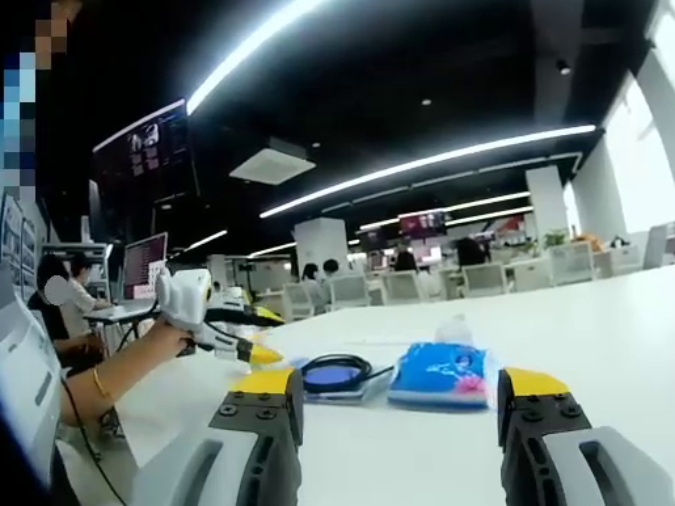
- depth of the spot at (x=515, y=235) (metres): 4.29
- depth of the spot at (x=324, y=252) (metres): 5.13
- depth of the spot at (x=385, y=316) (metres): 1.07
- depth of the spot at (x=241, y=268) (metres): 5.34
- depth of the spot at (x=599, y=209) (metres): 2.94
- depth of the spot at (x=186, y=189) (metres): 0.88
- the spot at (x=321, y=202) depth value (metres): 5.21
